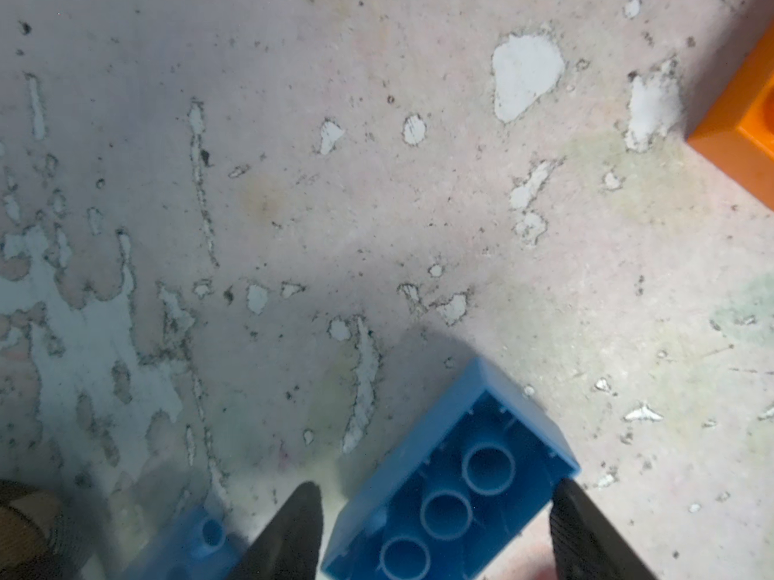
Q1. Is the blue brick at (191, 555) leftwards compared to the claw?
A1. yes

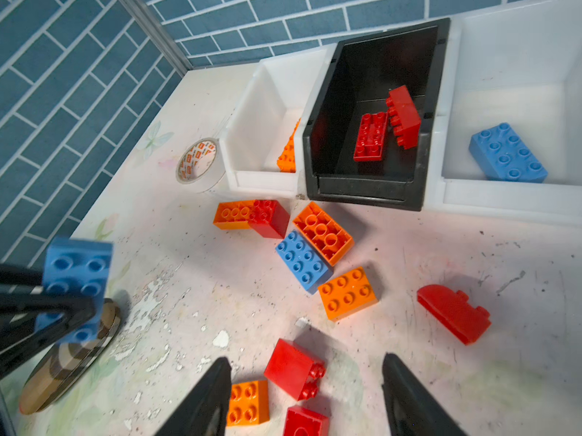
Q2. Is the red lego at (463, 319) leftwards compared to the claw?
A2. no

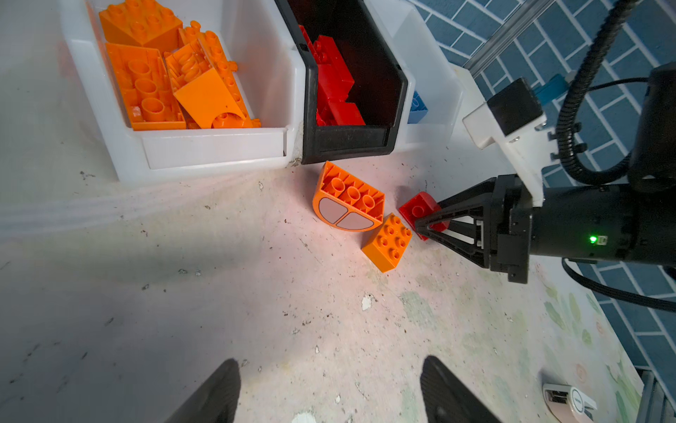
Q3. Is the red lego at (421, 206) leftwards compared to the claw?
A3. no

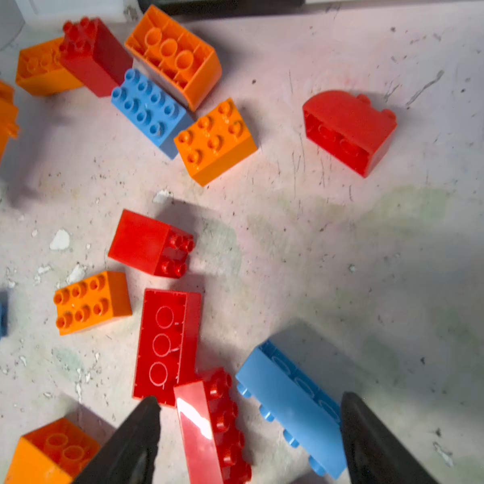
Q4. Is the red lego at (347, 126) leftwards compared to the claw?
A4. no

